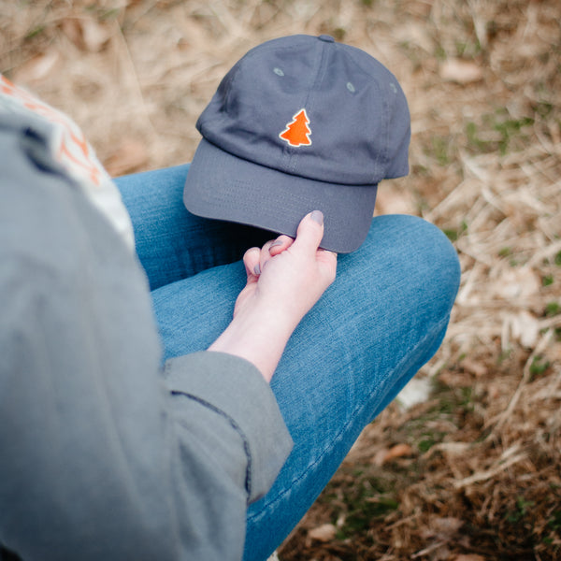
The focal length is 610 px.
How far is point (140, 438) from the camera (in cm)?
33.4
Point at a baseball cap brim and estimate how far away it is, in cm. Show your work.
Location: (275, 198)
Edge pixels: (187, 176), (370, 221)
Size in the image = sqrt((370 - 187)**2 + (221 - 176)**2) = 188 px
Real size ~ 17.7 cm
Distance from the camera = focal length * real size / size in the image = 610 * 17.7 / 188 = 57.4 cm
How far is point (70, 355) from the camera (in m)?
0.32
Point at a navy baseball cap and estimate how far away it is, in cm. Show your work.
Location: (301, 139)
Edge pixels: (183, 197), (402, 91)
Size in the image = sqrt((402 - 183)**2 + (197 - 91)**2) = 243 px
Real size ~ 23.2 cm
Distance from the camera = focal length * real size / size in the image = 610 * 23.2 / 243 = 58.2 cm
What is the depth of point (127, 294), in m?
0.34
